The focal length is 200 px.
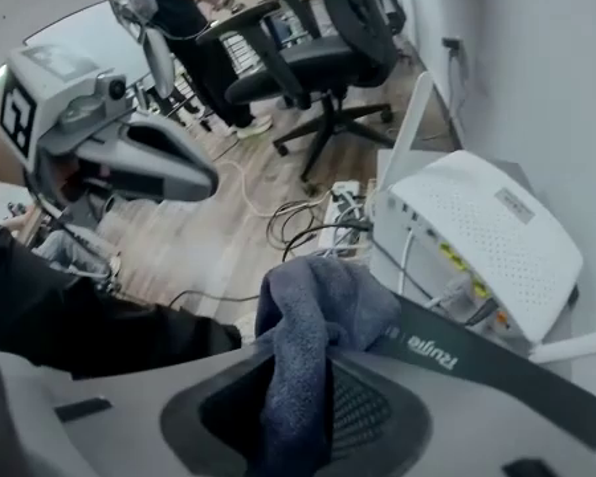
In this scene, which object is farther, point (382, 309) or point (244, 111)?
point (244, 111)

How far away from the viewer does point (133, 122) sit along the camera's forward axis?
126 millimetres

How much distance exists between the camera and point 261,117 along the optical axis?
1370mm

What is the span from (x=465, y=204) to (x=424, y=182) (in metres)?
0.04

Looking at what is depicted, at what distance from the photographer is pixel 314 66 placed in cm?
47.6

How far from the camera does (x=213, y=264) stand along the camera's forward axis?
32.12 inches

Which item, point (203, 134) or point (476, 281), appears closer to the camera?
point (476, 281)

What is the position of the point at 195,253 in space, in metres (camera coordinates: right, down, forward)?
(-0.488, 0.069, 0.890)

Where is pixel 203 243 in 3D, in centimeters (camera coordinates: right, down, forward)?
(-45.4, 1.9, 90.9)

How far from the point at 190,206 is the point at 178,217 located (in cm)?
10.2

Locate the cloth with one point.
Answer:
(313, 305)

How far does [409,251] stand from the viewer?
0.572ft

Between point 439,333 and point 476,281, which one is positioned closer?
point 439,333

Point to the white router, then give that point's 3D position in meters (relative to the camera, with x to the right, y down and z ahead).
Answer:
(482, 240), at (0.146, 0.000, 0.125)

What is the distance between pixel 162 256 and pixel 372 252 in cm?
112.7

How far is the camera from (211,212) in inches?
39.91

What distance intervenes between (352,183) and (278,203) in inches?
15.38

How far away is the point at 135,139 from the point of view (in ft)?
0.45

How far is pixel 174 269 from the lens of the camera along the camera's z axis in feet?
2.90
